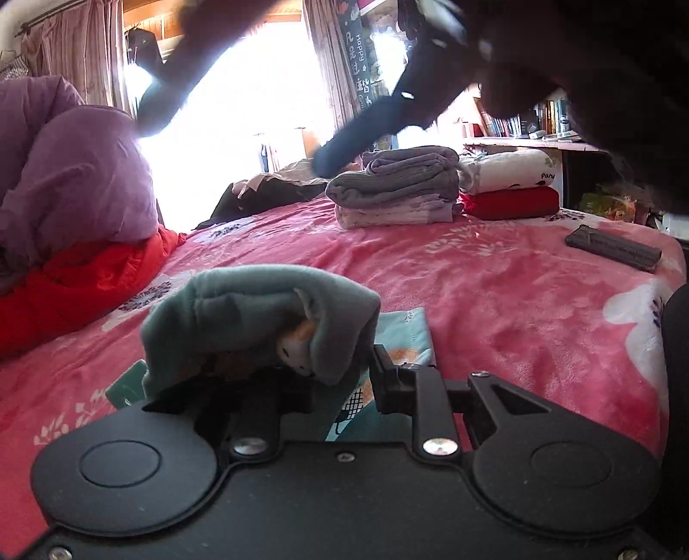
Does the camera see the surface at (483,223) from a shorter distance than the surface at (434,300)? Yes or no?
no

Does the surface at (309,287) appear closer to the camera than the surface at (388,85) in this picture? Yes or no?
yes

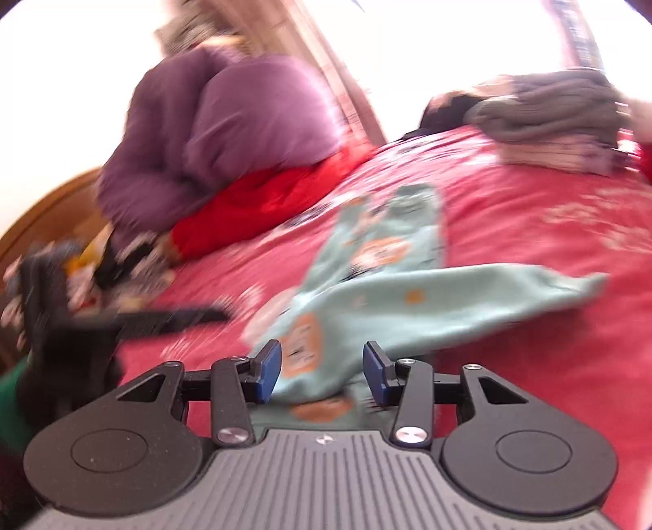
Does the camera see the surface at (212,331) from a shorter distance than the surface at (545,211)? Yes or no?
no

Does the surface at (470,405) appear closer to the camera than the surface at (205,137) in this picture? Yes or no?
yes

